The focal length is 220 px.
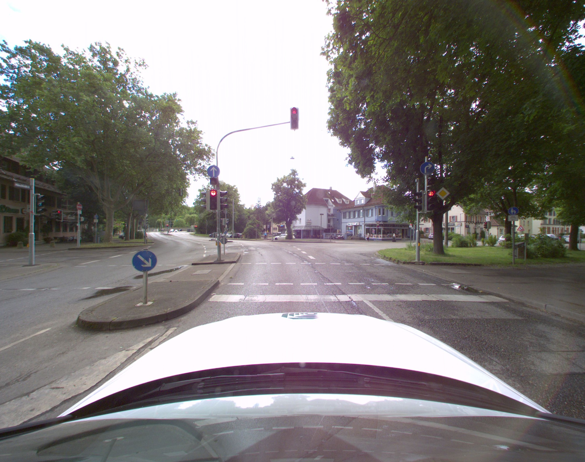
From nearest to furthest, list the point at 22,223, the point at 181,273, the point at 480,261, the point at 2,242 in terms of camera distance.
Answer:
the point at 181,273 < the point at 480,261 < the point at 2,242 < the point at 22,223

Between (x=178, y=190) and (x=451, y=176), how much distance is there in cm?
3349

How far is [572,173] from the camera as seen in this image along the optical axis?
44.4ft

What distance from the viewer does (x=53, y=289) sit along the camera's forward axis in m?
6.08

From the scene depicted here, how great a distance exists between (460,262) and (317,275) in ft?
25.7

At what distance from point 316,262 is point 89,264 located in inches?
452

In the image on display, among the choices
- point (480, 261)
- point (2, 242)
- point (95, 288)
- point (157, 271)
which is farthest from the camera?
point (2, 242)

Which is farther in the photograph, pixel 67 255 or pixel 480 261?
pixel 67 255

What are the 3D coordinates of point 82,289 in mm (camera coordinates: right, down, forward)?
(-5900, 1622, 6028)

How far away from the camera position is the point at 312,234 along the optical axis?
5749 centimetres

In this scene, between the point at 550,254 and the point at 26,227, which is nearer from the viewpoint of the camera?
the point at 550,254

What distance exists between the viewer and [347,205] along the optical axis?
54068 mm

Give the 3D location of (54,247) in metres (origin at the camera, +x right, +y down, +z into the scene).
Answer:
(-22.68, 1.60, 20.54)

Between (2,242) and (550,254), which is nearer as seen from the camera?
(550,254)

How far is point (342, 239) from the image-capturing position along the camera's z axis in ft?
158

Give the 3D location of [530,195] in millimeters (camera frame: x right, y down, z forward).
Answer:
(23059, -3357, 21558)

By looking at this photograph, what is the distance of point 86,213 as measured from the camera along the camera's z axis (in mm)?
27359

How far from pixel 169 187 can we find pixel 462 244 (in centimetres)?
3933

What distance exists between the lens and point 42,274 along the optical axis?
8.30 meters

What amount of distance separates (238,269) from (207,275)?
123cm

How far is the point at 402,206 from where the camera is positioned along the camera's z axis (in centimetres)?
1415

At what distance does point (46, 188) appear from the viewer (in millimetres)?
26888

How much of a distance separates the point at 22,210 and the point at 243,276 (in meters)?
31.4
